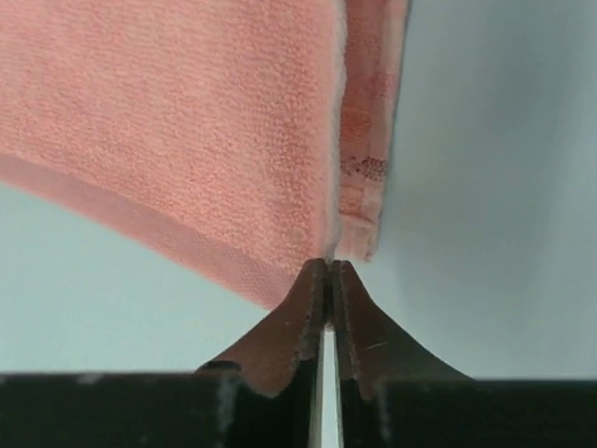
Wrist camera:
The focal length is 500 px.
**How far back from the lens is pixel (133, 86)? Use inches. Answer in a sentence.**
From the lens, pixel (133, 86) is about 8.1 inches away.

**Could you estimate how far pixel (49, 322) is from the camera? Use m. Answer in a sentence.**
From the viewpoint of this photo, pixel (49, 322) is 0.313 metres away.

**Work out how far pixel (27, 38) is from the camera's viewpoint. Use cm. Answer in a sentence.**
In this image, the depth of pixel (27, 38) is roughly 22.8 centimetres.

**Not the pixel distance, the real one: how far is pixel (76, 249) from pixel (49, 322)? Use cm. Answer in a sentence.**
A string stretched from pixel (76, 249) to pixel (49, 322) would measure 7.1 centimetres.

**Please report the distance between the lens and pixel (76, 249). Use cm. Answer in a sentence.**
Seen from the camera, pixel (76, 249) lies at a depth of 27.3 centimetres.

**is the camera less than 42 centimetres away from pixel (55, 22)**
Yes.

